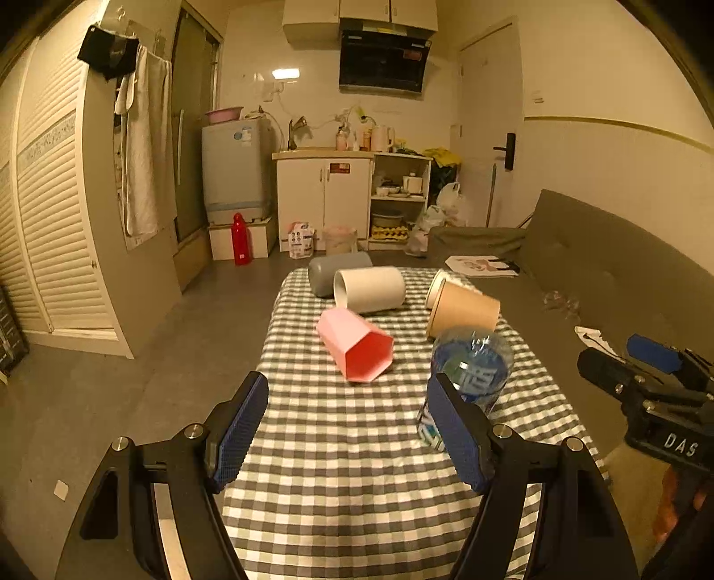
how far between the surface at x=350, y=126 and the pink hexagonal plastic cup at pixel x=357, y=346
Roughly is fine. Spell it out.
Eight feet

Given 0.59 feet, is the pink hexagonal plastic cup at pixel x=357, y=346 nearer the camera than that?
No

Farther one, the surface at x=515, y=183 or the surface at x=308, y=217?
The surface at x=308, y=217

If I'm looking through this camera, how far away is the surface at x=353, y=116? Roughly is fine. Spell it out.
Six feet

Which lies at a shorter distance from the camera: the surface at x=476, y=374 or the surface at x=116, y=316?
The surface at x=476, y=374

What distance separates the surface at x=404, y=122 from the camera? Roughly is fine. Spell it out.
Seven feet

